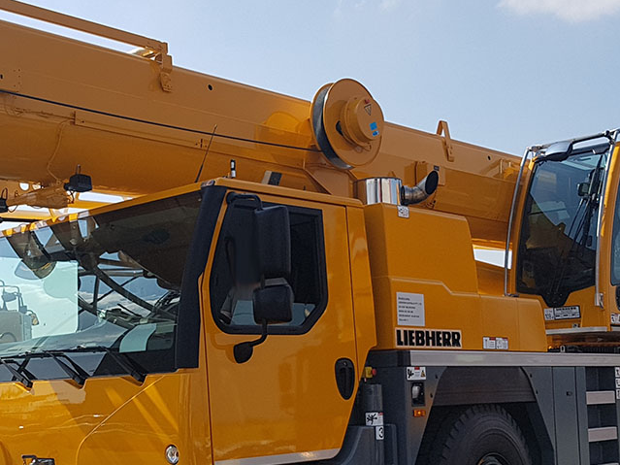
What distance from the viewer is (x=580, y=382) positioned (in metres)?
7.97

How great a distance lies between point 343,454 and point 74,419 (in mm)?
1539

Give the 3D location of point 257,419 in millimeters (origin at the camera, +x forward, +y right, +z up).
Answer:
(5483, -269, -965)

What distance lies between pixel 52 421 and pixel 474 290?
3035 mm

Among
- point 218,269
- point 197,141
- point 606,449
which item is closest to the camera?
point 218,269

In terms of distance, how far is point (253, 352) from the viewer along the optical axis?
18.1ft

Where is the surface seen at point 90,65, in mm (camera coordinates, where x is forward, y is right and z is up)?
(6418, -1319, 1005)

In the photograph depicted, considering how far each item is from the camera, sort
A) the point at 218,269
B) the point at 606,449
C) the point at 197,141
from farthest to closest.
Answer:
the point at 606,449 → the point at 197,141 → the point at 218,269

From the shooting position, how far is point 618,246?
9.01 m

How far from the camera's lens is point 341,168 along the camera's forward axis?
758cm

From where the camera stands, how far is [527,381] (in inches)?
288

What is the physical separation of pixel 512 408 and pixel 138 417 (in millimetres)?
3056

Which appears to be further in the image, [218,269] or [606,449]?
[606,449]

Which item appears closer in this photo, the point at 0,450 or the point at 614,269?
the point at 0,450

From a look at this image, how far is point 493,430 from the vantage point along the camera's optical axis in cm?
686

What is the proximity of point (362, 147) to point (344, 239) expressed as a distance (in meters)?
1.44

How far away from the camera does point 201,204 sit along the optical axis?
18.5 ft

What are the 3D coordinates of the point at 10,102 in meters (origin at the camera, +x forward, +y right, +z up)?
(5.98, -1.69, 0.74)

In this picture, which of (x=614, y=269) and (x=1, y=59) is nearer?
(x=1, y=59)

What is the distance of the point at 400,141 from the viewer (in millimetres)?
8120

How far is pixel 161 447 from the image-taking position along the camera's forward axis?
5176 mm

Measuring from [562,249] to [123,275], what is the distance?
14.8 ft

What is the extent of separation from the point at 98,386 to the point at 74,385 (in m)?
0.18
